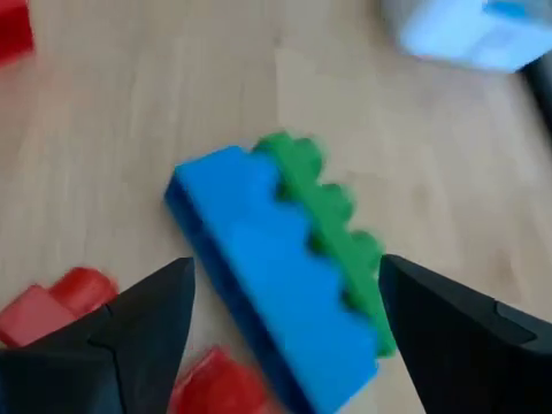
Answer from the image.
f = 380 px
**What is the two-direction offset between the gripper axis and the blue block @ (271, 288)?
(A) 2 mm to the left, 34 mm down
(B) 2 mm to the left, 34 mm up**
A

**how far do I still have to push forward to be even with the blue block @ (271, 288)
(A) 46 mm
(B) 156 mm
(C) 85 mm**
A

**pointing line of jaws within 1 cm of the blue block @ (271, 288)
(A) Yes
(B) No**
B

